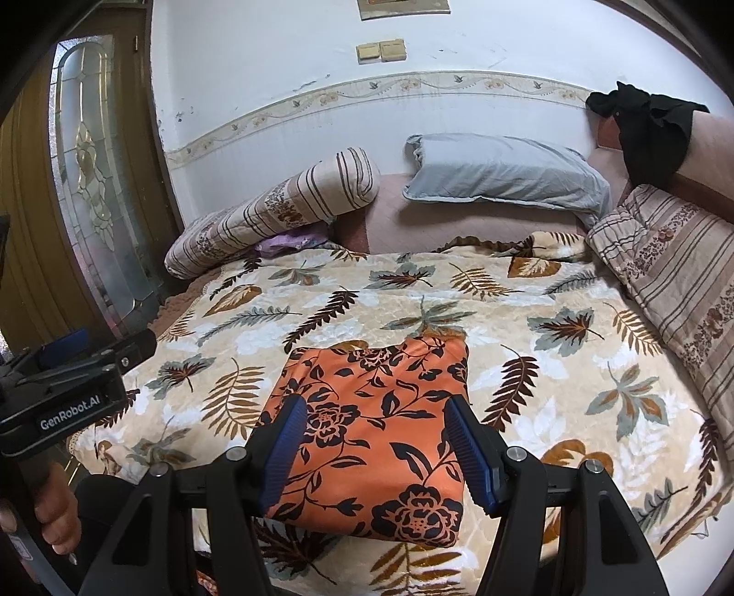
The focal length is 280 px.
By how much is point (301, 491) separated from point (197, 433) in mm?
228

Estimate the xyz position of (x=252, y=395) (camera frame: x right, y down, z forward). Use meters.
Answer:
(-0.186, 0.113, 0.400)

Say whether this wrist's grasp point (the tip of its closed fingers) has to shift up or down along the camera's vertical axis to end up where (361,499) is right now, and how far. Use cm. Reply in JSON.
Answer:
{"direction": "down", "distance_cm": 11.4}

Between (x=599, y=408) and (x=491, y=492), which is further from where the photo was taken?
(x=599, y=408)

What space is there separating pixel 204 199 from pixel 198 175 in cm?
12.8

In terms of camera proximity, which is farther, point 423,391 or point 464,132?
point 464,132

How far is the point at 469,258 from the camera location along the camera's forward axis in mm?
665

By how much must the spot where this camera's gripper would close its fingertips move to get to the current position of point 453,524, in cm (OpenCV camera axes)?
(6.9, 13.7, 6.0)

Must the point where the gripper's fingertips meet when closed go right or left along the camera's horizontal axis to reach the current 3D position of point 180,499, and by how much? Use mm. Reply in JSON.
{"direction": "left", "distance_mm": 62}

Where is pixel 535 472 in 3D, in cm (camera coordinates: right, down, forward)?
(5.0, 4.6, 6.7)

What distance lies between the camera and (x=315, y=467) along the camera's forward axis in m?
0.241

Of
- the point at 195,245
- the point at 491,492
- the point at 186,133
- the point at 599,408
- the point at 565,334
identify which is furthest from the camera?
the point at 186,133

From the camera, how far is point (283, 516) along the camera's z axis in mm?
199

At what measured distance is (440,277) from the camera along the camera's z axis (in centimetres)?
63.3

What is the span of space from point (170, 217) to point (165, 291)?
1.178ft

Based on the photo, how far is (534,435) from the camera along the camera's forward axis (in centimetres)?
28.5

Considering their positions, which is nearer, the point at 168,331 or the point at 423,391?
the point at 423,391

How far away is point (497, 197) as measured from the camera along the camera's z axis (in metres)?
0.621

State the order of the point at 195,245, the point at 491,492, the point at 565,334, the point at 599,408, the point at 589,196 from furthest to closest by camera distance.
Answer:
1. the point at 195,245
2. the point at 589,196
3. the point at 565,334
4. the point at 599,408
5. the point at 491,492

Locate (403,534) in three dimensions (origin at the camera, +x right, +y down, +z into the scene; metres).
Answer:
(0.026, 0.174, 0.182)

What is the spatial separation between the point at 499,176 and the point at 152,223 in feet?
4.435

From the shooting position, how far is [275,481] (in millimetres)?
80

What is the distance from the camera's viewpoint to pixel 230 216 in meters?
0.690

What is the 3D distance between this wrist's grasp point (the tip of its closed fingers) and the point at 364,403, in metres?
0.193

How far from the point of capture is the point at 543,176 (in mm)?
548

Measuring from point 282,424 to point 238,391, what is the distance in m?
0.365

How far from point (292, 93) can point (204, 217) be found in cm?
59.4
